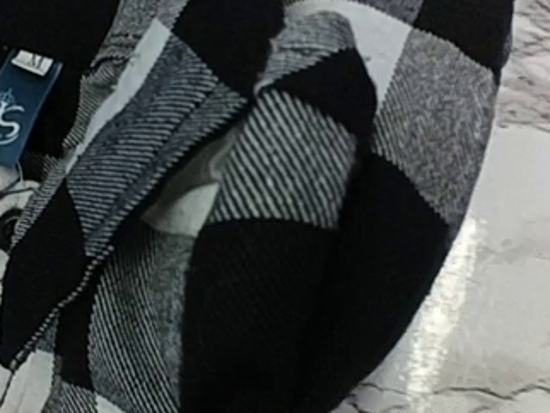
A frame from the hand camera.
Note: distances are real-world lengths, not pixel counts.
Input: What's the distance between the spot at (392, 244) and the spot at (526, 91)? Roughly is fine.
Output: Roughly 237 mm.
Input: Out of the spot at (402, 23) and the spot at (228, 290), which is closer in?
Output: The spot at (228, 290).
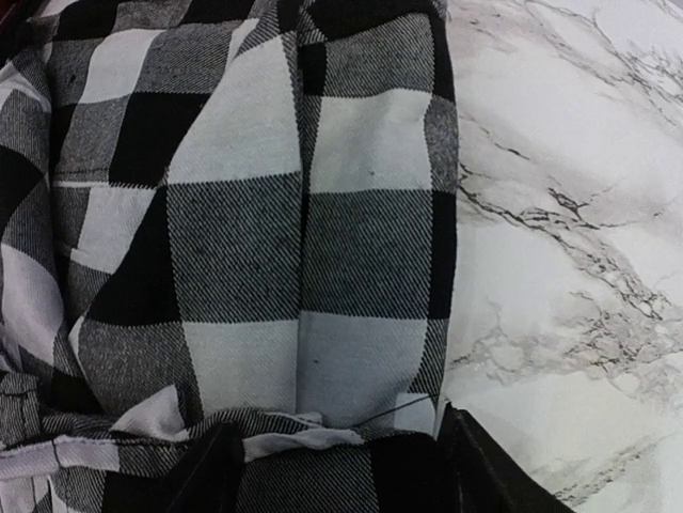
Input: What's the distance between the spot at (381, 83) and the spot at (636, 241)? Roughly is fine.
Output: Roughly 113 mm.
